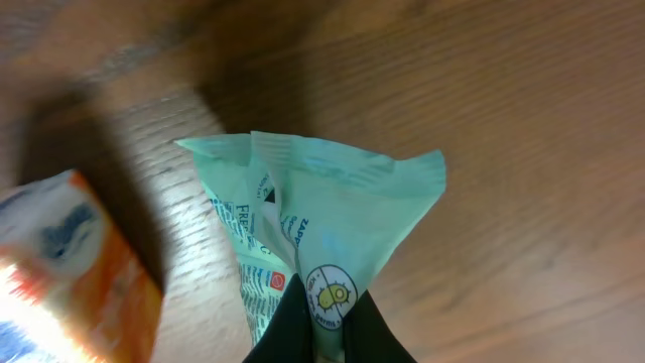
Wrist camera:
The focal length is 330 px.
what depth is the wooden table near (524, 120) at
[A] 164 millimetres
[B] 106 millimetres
A
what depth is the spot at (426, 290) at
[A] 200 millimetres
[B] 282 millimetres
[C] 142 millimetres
A
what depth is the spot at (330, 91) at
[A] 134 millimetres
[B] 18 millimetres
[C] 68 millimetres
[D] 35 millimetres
A
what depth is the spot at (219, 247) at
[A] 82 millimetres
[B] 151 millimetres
B
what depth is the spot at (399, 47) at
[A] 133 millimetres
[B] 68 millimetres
A
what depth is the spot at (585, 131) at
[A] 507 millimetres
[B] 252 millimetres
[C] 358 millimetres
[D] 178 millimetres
D
